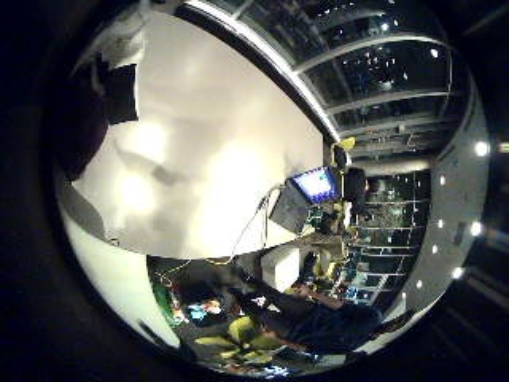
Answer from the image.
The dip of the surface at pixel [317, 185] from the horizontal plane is 70 degrees.
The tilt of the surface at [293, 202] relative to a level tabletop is 0 degrees.
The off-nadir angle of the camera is 38 degrees.
